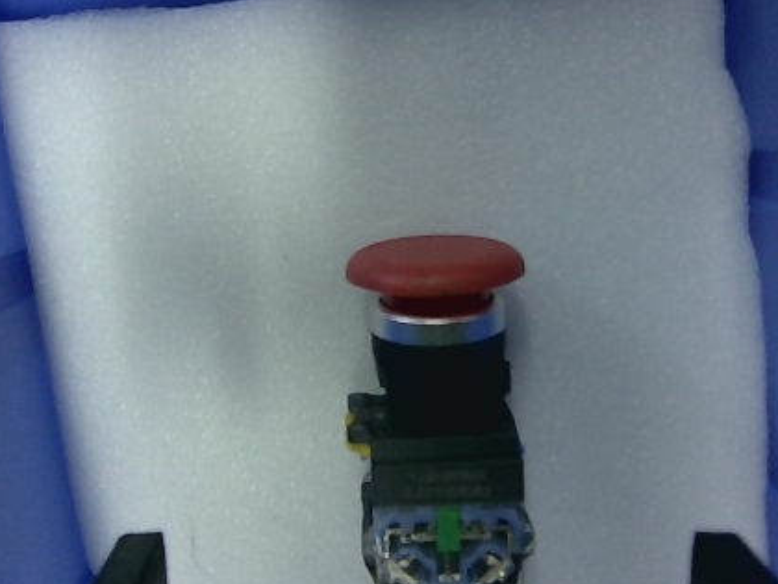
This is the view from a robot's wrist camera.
- the move, not forward, that aims the claw at the red button, in mm?
= 2 to the left; 49 up
- How far is the red button in front of your fingers, counting only the direction they point, in mm?
= 17
